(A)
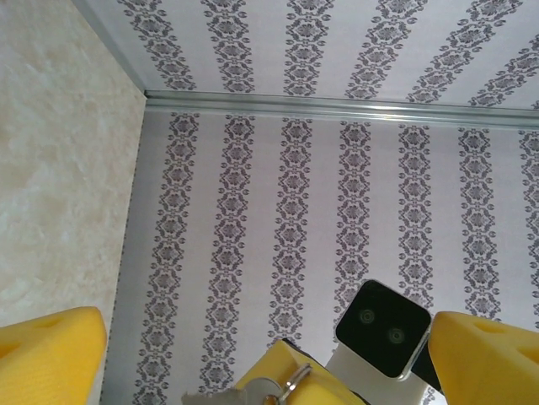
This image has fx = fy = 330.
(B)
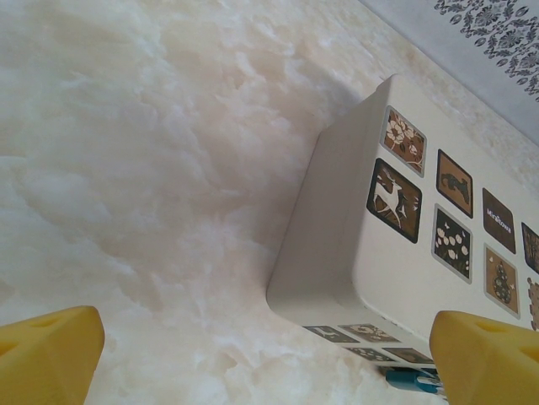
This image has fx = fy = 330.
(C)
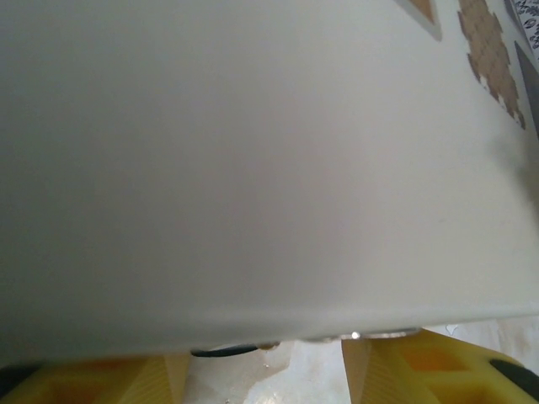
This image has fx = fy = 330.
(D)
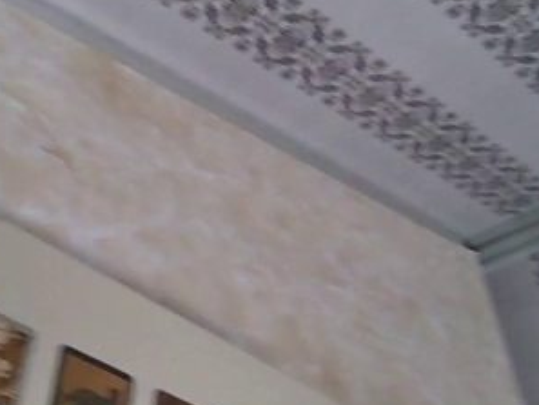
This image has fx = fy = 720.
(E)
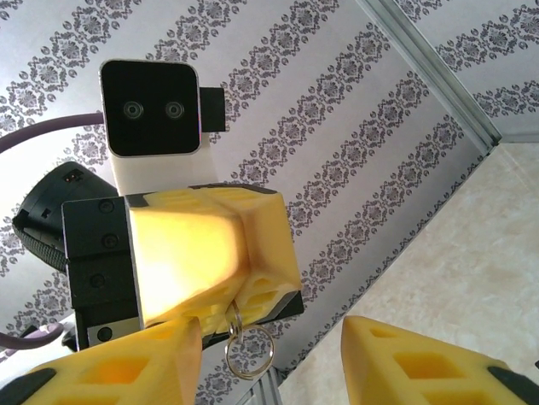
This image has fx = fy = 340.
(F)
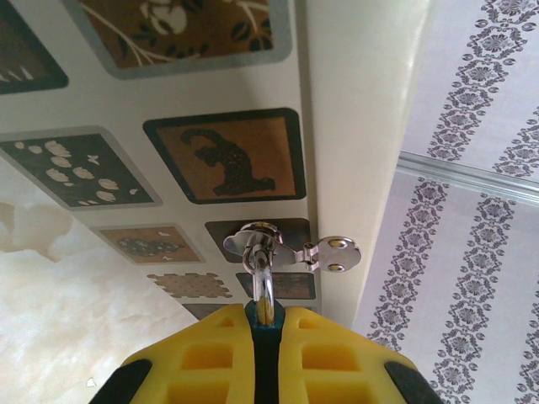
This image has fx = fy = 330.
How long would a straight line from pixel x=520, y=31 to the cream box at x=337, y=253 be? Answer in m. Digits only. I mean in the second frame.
0.529

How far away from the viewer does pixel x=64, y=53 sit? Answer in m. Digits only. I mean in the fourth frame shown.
0.505

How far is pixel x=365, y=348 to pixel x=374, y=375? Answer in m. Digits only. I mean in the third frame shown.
0.007

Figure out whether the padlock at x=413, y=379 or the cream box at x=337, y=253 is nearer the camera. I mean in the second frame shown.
cream box

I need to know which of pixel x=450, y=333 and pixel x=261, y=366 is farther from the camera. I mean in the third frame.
pixel x=450, y=333

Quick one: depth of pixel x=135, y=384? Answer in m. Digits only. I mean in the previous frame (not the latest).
0.059

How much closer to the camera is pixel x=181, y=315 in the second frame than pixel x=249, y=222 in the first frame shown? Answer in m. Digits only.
0.549

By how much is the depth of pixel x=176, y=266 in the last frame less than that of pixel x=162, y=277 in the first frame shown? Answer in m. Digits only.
0.603

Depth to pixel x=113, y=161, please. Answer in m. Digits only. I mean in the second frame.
0.198

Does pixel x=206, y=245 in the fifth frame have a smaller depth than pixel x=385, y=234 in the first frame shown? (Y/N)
Y

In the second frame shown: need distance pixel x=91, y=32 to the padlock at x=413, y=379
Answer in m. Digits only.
0.318

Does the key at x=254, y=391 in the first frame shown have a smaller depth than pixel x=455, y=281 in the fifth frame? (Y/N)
Y

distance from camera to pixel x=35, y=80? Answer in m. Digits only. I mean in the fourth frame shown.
0.469

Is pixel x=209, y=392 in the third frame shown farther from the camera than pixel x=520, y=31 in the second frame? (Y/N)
N

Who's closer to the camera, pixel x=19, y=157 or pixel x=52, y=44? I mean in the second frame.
pixel x=19, y=157

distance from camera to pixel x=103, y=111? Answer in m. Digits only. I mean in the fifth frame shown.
0.148

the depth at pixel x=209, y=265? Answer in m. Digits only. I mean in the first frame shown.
0.721

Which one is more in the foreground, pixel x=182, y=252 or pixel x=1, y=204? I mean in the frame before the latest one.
pixel x=182, y=252

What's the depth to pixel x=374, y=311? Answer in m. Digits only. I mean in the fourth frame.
0.669

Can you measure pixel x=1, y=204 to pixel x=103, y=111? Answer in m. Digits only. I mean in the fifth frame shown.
0.652

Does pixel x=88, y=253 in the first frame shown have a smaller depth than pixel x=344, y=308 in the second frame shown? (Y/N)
N

